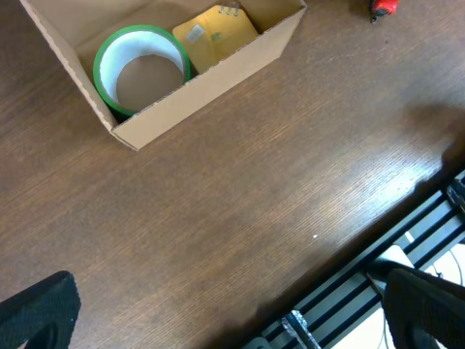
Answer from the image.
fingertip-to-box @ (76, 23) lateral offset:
16.7 cm left
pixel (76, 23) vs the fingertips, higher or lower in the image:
higher
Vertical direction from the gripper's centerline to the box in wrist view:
up
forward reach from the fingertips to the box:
29.1 cm
